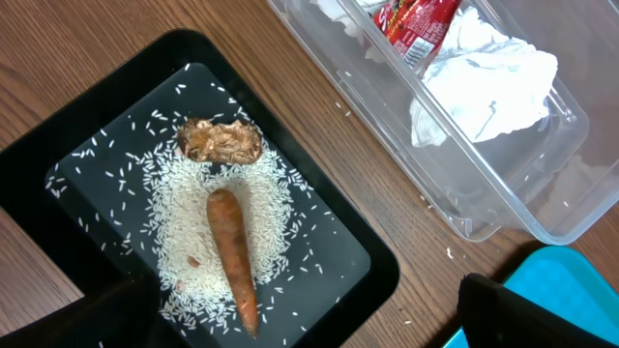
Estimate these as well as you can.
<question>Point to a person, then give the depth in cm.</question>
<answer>No person in view.</answer>
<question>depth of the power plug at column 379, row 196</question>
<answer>No power plug in this image.</answer>
<question>how about the surface at column 166, row 110, is it farther than 10 cm from the camera</question>
<answer>Yes.</answer>
<question>Determine whether the red wrapper is located at a distance greater than 60 cm from the camera.</question>
<answer>No.</answer>
<question>What's the distance to the surface at column 376, row 210 from the camera position?</question>
<answer>29.5 cm.</answer>
<question>Check whether the camera can see a carrot.</question>
<answer>Yes.</answer>
<question>Point to a black tray.</question>
<answer>column 98, row 164</answer>
